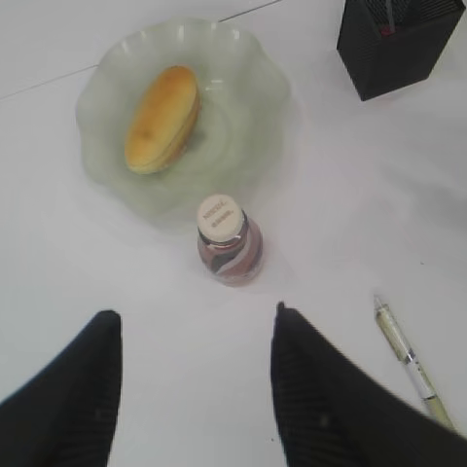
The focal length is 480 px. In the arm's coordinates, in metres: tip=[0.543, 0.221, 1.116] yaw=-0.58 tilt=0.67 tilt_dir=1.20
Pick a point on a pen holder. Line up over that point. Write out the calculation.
Pen holder: pixel (384, 58)
Spot straight below the gripper: (251, 353)
Offset right in the picture ≈ 0.129 m
Offset up in the picture ≈ 0.258 m
Picture right, in the arm's axes = (cos(yaw), sin(yaw)) = (cos(-0.58), sin(-0.58)) = (0.836, -0.548)
Picture up, in the arm's axes = (-sin(yaw), cos(yaw)) = (0.548, 0.836)
Move = offset right × picture right + offset up × picture up = 0.129 × (0.836, -0.548) + 0.258 × (0.548, 0.836) = (0.249, 0.145) m
New position = tip + move = (0.543, 0.221) + (0.249, 0.145) = (0.792, 0.366) m
Length of the move = √(0.249² + 0.145²) = 0.288 m
Already lined up (within 0.02 m)? 0.288 ≥ 0.02, so no
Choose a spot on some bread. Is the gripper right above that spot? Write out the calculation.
Bread: pixel (165, 114)
Spot straight below the gripper: (251, 353)
Offset right in the picture ≈ -0.075 m
Offset up in the picture ≈ 0.224 m
Picture right, in the arm's axes = (cos(yaw), sin(yaw)) = (cos(-0.58), sin(-0.58)) = (0.836, -0.548)
Picture up, in the arm's axes = (-sin(yaw), cos(yaw)) = (0.548, 0.836)
Move = offset right × picture right + offset up × picture up = -0.075 × (0.836, -0.548) + 0.224 × (0.548, 0.836) = (0.060, 0.228) m
New position = tip + move = (0.543, 0.221) + (0.060, 0.228) = (0.603, 0.449) m
Length of the move = √(0.060² + 0.228²) = 0.236 m
Lined up (within 0.02 m)? 0.236 ≥ 0.02, so no
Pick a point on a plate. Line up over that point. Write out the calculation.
Plate: pixel (233, 148)
Spot straight below the gripper: (251, 353)
Offset right in the picture ≈ -0.014 m
Offset up in the picture ≈ 0.211 m
Picture right, in the arm's axes = (cos(yaw), sin(yaw)) = (cos(-0.58), sin(-0.58)) = (0.836, -0.548)
Picture up, in the arm's axes = (-sin(yaw), cos(yaw)) = (0.548, 0.836)
Move = offset right × picture right + offset up × picture up = -0.014 × (0.836, -0.548) + 0.211 × (0.548, 0.836) = (0.104, 0.184) m
New position = tip + move = (0.543, 0.221) + (0.104, 0.184) = (0.647, 0.405) m
Length of the move = √(0.104² + 0.184²) = 0.211 m
Already lined up (within 0.02 m)? 0.211 ≥ 0.02, so no
